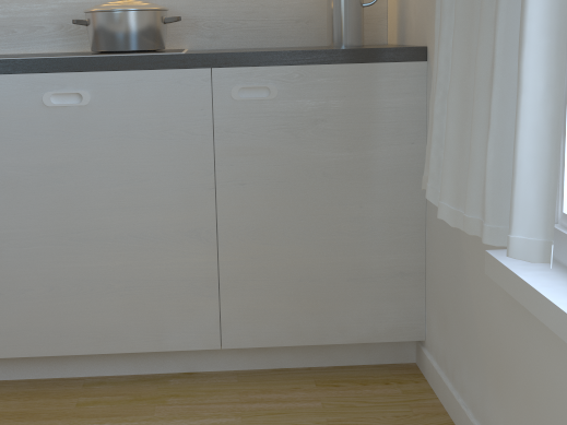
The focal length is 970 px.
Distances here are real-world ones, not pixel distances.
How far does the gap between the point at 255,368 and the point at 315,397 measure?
29 cm

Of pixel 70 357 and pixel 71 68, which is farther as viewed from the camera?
pixel 70 357

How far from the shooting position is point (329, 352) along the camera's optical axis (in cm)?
293

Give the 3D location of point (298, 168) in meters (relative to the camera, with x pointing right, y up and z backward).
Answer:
(0.04, 0.12, -2.73)

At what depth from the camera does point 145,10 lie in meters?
3.13

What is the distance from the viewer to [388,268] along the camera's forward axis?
9.20ft

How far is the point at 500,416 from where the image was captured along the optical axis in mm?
2120

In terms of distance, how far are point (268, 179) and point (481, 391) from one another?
33.5 inches

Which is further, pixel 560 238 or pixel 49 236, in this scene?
pixel 49 236

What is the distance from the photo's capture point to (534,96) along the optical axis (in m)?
1.61

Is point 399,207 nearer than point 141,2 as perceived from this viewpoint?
Yes

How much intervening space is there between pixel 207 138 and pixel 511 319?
3.45 ft

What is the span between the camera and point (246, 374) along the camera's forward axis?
288 centimetres

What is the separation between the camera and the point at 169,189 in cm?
271

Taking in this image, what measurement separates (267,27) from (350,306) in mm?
1013

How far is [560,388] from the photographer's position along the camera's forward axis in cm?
175

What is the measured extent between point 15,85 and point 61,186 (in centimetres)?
30

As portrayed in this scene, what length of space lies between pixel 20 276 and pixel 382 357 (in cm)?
111

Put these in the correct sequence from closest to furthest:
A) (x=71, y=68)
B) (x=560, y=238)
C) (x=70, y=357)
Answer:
(x=560, y=238), (x=71, y=68), (x=70, y=357)

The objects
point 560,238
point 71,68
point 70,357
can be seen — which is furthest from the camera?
point 70,357

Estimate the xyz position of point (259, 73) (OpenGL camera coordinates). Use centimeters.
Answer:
(-7, 38, -267)

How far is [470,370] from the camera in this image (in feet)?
7.75

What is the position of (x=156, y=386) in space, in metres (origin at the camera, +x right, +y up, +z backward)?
(-0.37, -0.51, -2.80)
